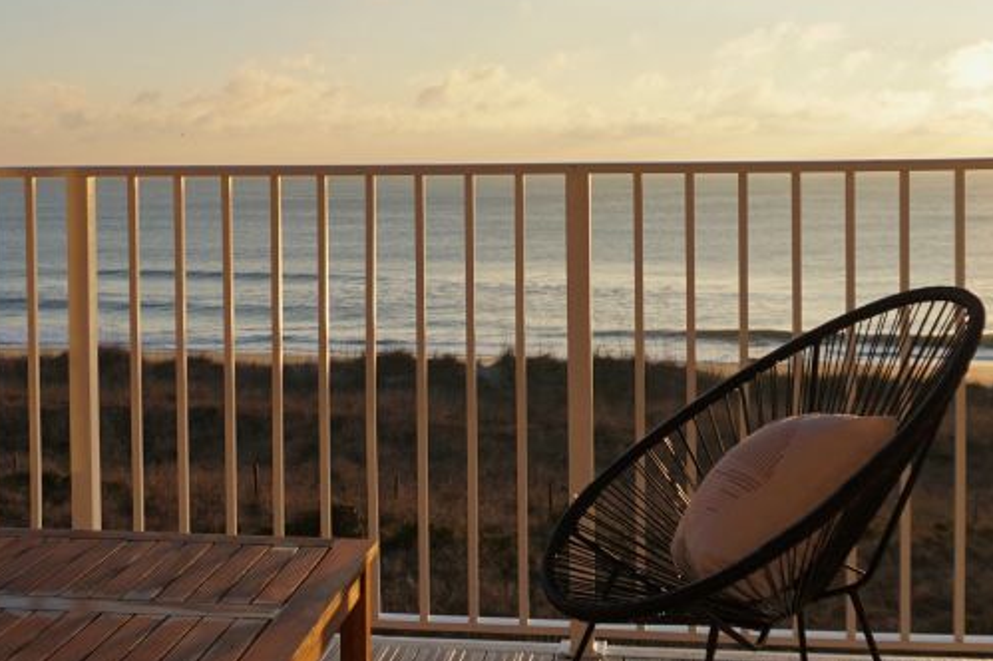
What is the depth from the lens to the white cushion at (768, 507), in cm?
227.5
